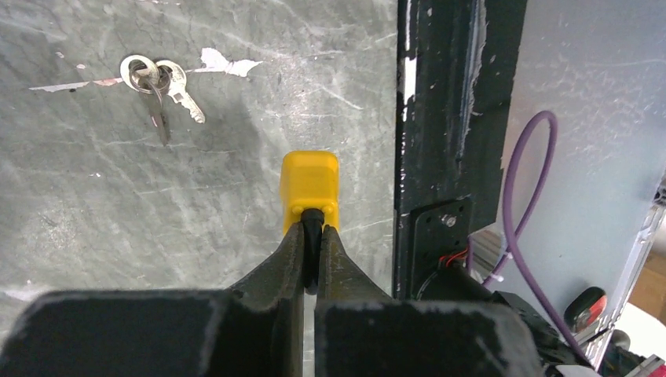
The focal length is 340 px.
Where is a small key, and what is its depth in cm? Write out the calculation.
Location: (177, 92)
Endpoints: (166, 60), (191, 117)
Apparent size = sqrt((191 - 166)**2 + (117 - 60)**2) = 62 px
True size ~ 3.4 cm
Distance = focal length * true size / apparent size = 340 * 3.4 / 62 = 18.6 cm
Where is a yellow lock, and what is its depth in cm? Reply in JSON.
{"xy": [309, 177], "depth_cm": 15.3}
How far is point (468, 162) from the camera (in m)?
0.317
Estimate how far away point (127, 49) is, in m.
0.177
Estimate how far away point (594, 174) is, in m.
0.434
